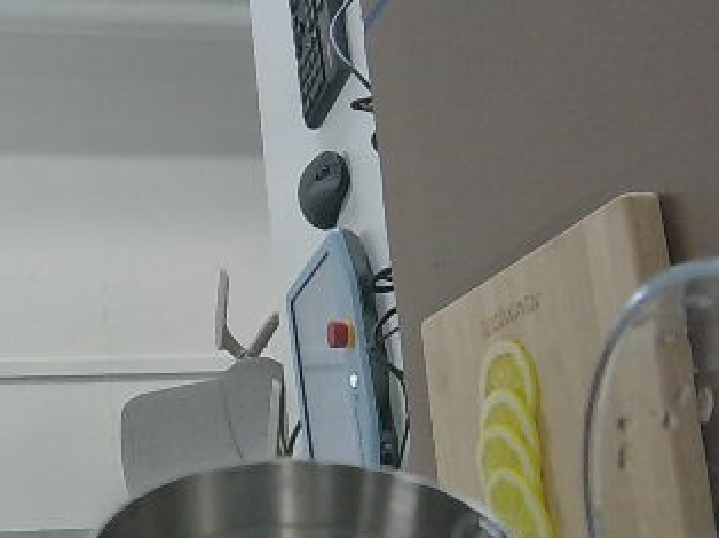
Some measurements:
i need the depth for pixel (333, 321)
Roughly 1.108 meters.
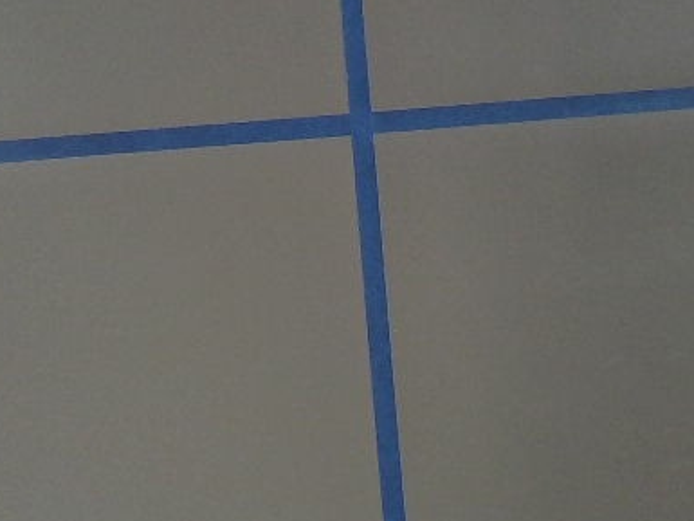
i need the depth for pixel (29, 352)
Roughly 0.372 meters.
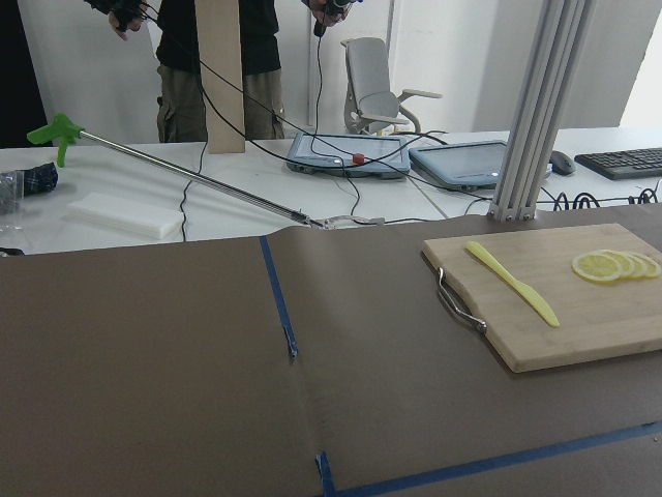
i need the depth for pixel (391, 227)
Roughly 0.730 meters.
